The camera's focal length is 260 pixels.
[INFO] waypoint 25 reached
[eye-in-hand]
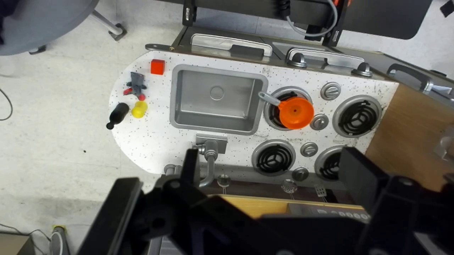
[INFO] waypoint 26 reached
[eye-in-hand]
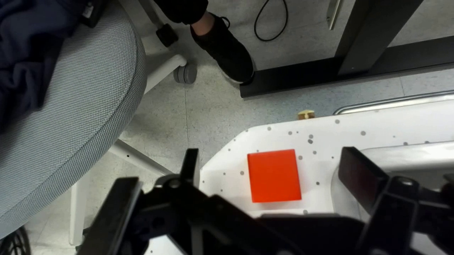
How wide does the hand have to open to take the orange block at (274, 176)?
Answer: Just about 30 millimeters.
